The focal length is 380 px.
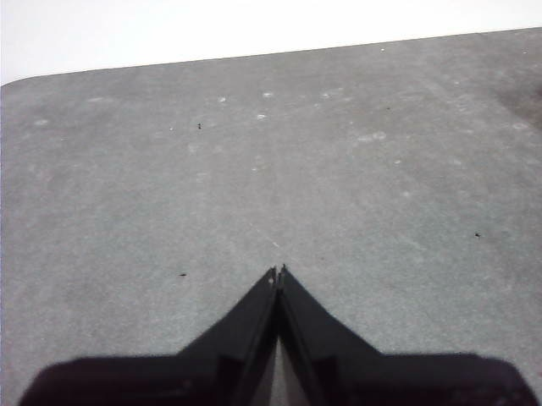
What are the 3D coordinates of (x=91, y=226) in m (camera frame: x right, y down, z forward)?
(-0.155, 0.019, 0.322)

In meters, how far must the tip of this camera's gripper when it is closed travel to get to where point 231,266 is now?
0.15

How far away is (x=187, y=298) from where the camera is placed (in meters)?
0.26

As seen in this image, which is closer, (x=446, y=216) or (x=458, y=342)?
(x=458, y=342)

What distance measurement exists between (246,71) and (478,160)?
382mm

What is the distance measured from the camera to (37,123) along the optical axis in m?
0.49

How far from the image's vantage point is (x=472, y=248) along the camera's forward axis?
0.905ft

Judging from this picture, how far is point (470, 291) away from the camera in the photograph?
0.25 m

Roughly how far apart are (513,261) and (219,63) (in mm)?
543

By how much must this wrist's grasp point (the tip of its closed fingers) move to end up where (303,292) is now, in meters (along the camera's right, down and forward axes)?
(0.007, -0.002, -0.024)

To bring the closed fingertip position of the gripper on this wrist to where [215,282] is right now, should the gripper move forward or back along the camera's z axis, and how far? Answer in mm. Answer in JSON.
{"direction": "forward", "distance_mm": 133}

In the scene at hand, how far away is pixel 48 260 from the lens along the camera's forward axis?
29.1cm

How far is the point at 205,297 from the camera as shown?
255 millimetres

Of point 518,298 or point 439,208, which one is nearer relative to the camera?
point 518,298

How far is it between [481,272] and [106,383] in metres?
0.26

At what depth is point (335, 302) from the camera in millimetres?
245

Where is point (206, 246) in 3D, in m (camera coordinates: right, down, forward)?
(-0.055, 0.033, 0.295)

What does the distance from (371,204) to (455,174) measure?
0.09 meters

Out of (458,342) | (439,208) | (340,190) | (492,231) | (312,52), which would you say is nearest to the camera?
(458,342)

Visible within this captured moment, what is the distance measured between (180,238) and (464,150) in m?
0.29

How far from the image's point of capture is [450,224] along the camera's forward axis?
297 millimetres

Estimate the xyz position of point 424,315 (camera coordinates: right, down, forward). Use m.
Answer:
(0.089, 0.068, 0.234)

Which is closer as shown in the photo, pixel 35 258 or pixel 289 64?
pixel 35 258

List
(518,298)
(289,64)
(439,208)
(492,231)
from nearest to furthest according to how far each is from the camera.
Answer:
(518,298) < (492,231) < (439,208) < (289,64)

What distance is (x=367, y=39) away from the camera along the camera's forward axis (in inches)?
27.08

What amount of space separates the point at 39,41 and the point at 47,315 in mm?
546

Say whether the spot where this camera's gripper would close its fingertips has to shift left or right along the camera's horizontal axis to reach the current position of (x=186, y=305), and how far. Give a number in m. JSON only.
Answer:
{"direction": "left", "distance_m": 0.059}
